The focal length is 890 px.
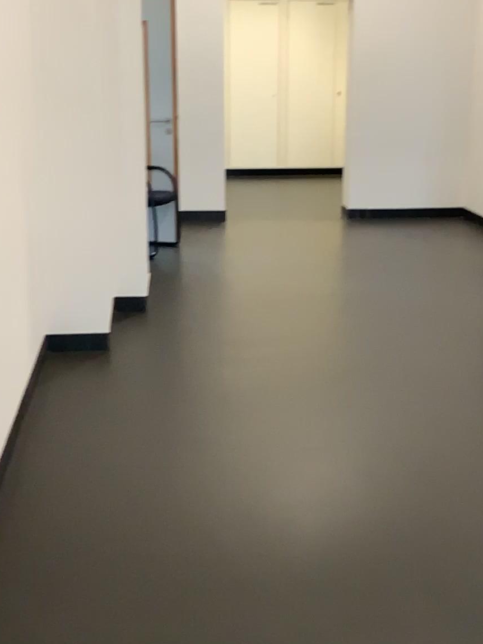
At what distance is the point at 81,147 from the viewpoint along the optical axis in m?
4.34

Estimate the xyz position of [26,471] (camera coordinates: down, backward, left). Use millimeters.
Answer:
(536, -3296, 777)

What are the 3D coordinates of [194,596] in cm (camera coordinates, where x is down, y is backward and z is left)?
(77, -256, 13)

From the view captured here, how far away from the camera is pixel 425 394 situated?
402cm

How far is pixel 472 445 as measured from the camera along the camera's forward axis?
3.51 m

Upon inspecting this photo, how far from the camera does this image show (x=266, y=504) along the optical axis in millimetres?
3053

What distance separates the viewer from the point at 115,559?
274cm

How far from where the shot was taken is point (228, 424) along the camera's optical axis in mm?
3699

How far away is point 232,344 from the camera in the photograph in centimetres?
470

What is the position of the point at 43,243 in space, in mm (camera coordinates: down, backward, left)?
(-378, -4314, 955)

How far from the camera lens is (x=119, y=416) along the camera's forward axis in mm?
3787

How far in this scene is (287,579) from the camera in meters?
2.63
